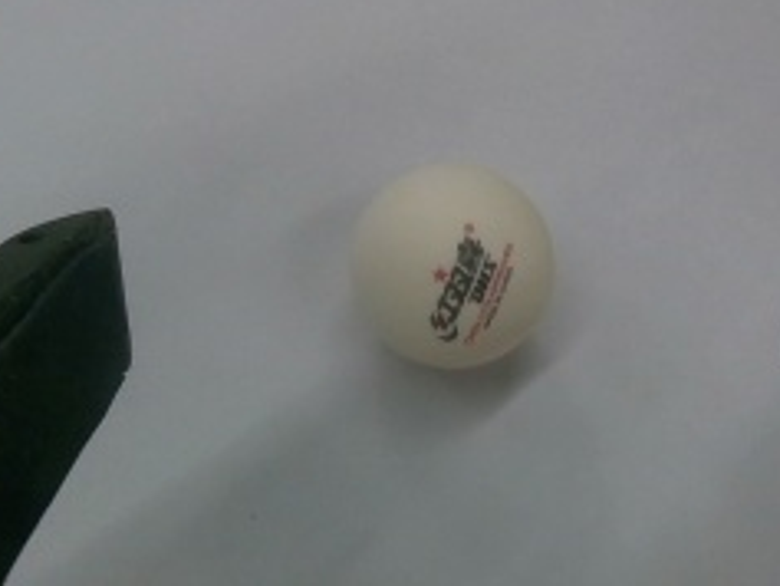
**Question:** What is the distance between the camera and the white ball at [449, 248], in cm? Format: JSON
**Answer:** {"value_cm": 12.4}

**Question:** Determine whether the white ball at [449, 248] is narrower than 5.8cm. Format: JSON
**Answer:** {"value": true}

